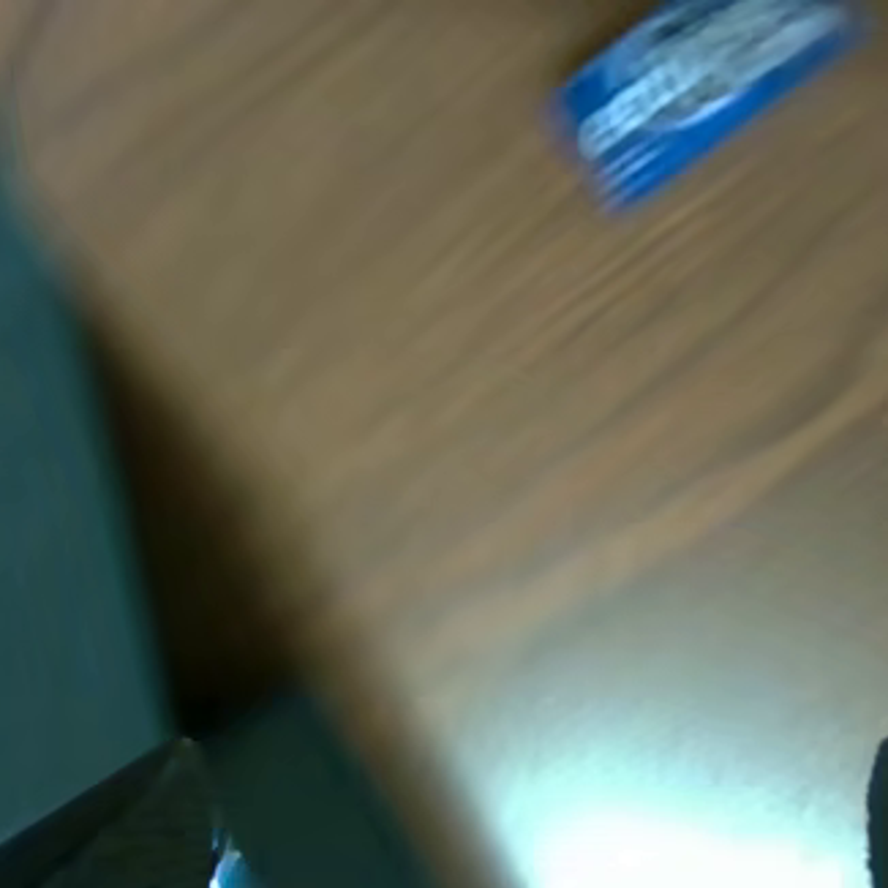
How much lateral travel brings the tool tip in line with the blue packet in inches? Right 2.0 inches.
How far past the fingertips, in the pointing direction, is the blue packet in inches? 7.7 inches.
